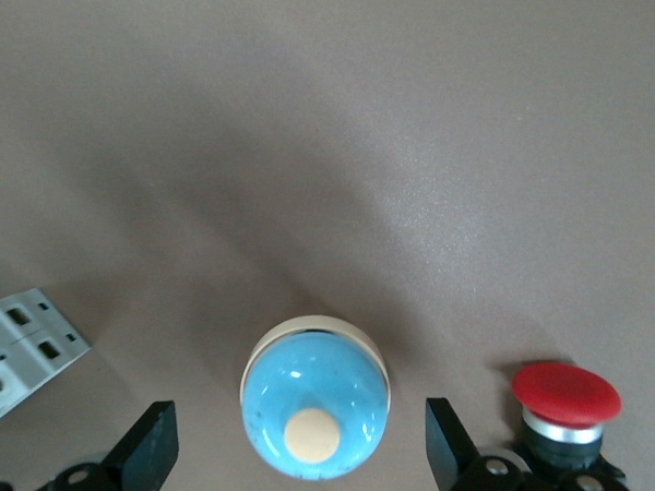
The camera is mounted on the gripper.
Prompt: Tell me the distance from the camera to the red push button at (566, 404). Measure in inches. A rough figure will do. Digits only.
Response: 6

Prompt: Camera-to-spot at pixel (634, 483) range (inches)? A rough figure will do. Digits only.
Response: 8

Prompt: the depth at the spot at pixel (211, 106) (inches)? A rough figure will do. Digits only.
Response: 7

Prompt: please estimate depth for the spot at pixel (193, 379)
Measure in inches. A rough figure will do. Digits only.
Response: 7

